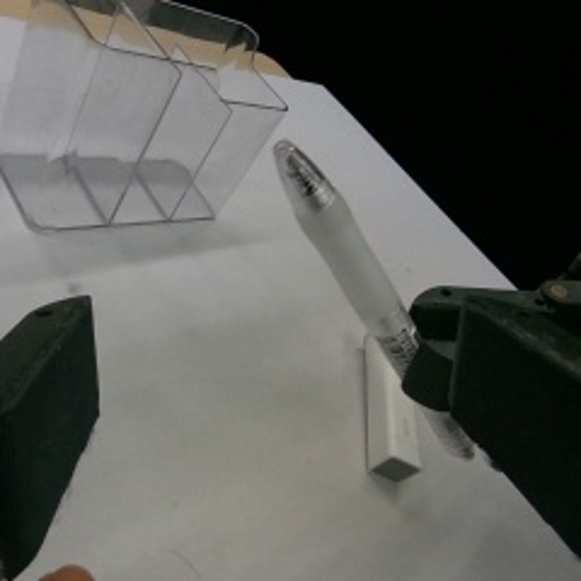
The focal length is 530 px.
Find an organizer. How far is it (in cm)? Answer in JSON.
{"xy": [144, 112], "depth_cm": 23.2}
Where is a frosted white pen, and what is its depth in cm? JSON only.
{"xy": [323, 211], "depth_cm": 11.8}
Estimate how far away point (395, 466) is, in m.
0.26
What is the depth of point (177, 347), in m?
0.26
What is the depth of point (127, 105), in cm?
22.4
